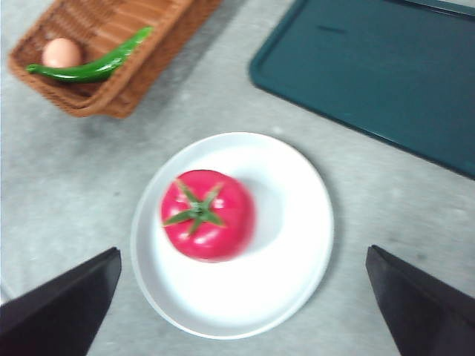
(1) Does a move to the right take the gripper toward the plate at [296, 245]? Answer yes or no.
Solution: yes
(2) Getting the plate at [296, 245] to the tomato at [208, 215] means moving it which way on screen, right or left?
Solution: left
